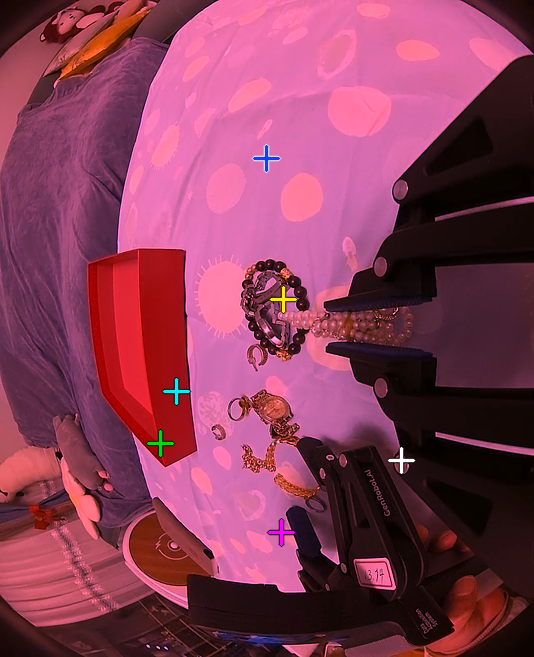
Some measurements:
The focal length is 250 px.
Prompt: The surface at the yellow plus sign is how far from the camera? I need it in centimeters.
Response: 17.5cm.

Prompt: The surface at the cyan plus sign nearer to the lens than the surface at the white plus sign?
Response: No.

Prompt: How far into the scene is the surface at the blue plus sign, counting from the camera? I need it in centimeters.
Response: 16.2cm.

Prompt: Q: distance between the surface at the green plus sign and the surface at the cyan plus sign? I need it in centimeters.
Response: 6.3cm.

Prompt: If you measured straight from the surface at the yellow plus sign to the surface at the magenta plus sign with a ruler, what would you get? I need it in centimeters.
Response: 24.9cm.

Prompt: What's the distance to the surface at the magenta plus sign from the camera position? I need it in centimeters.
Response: 21.2cm.

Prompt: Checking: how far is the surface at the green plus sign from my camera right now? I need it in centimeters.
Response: 23.8cm.

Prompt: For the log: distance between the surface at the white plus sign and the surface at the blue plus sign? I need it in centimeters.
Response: 20.2cm.

